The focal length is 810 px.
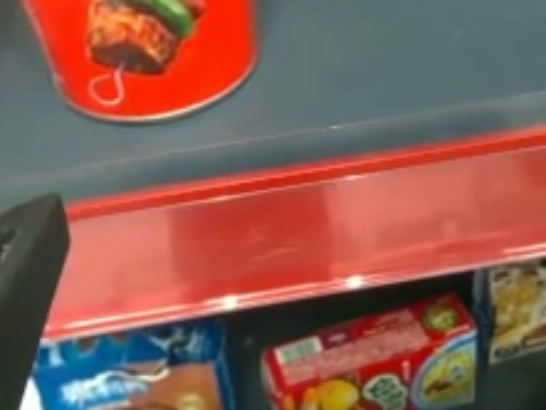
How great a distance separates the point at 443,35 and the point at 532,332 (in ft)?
1.187

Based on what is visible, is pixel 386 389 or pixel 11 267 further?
pixel 386 389

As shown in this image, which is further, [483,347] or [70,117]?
[483,347]

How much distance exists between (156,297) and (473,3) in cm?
14.1

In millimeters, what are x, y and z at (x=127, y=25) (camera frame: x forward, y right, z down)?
(218, -38, -46)

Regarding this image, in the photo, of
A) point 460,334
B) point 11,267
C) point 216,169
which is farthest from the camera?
point 460,334

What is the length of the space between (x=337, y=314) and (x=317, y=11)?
0.310m

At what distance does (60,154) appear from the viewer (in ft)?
0.765

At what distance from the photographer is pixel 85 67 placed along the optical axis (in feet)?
0.748

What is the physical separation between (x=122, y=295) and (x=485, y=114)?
4.58 inches

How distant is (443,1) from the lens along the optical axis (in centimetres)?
27.1

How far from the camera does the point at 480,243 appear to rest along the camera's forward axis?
0.237 metres

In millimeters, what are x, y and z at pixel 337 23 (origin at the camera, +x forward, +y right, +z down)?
(268, 21, -58)

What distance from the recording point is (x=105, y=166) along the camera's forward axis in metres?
0.228

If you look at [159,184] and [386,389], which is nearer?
[159,184]

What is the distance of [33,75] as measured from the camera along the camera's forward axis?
0.259m

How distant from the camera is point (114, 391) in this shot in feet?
1.666

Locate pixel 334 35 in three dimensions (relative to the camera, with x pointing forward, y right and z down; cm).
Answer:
(26.2, 2.0, -5.3)

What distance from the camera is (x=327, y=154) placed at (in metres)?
0.232

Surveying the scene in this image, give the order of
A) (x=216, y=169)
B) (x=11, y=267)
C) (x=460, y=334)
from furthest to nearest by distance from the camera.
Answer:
(x=460, y=334) → (x=216, y=169) → (x=11, y=267)

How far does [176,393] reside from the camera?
514 millimetres

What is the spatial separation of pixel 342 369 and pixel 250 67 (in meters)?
0.298
